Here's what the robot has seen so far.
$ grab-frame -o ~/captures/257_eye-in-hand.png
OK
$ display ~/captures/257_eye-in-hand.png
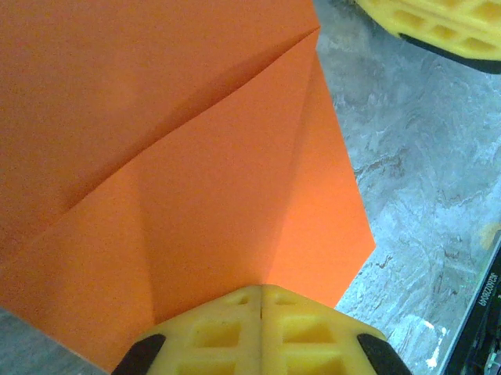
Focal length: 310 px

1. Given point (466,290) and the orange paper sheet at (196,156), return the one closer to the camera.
the orange paper sheet at (196,156)
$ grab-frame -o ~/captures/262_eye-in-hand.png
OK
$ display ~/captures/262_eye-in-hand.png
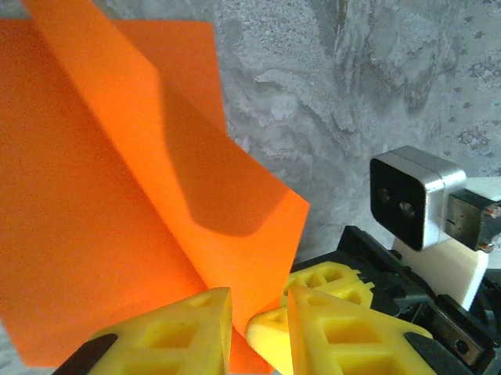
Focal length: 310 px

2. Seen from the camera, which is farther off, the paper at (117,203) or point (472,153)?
point (472,153)
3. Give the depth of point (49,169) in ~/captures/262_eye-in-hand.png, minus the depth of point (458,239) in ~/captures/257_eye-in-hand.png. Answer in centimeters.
-13.5 cm
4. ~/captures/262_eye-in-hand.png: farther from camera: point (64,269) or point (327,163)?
point (327,163)
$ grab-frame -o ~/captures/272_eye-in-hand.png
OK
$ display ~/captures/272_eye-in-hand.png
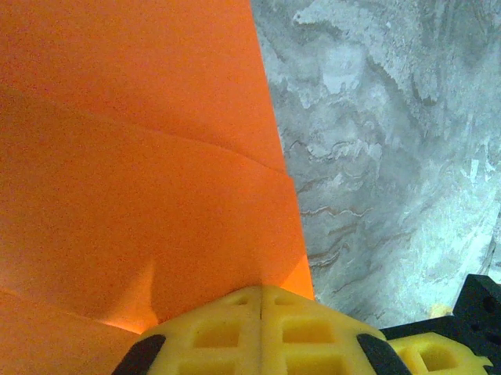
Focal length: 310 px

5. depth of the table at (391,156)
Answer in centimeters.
13.9 cm
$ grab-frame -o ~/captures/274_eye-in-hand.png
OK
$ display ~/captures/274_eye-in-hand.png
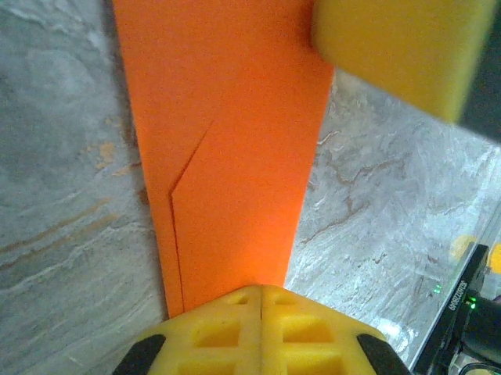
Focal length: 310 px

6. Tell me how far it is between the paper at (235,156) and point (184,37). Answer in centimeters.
2.9 cm
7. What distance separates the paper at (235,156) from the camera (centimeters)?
7.7 cm
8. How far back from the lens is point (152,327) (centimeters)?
6.5 cm
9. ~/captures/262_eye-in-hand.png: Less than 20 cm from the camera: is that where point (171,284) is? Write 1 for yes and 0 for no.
1
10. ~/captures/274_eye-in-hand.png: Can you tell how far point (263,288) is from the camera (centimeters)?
8.6 cm
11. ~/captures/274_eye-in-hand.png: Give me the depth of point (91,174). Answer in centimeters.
5.6 cm
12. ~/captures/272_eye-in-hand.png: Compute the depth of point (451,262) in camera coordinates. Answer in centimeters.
29.5 cm
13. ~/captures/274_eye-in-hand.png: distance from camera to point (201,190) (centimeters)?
7.2 cm
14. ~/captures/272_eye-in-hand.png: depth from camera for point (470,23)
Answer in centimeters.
16.9 cm
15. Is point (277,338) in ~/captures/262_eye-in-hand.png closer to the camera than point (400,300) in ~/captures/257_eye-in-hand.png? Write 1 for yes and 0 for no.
1
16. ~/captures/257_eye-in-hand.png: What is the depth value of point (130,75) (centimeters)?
6.3 cm
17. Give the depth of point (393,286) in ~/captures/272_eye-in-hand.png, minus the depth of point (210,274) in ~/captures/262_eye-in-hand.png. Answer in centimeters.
5.8 cm
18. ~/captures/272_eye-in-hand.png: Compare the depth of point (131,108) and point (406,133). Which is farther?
point (406,133)
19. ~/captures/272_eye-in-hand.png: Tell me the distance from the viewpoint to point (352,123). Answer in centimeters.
10.9 cm
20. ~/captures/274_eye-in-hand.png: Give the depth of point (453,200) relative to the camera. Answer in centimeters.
24.4 cm
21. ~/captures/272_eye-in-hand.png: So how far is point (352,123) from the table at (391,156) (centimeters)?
4.2 cm
